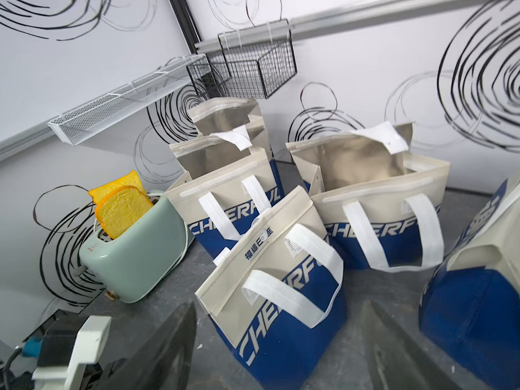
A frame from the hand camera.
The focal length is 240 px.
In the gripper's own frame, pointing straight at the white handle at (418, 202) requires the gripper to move down.
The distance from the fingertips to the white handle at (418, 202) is 29.5 centimeters.
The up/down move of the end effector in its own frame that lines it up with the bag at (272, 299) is 16.3 centimeters down.
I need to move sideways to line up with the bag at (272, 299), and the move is 0.9 centimeters to the left.
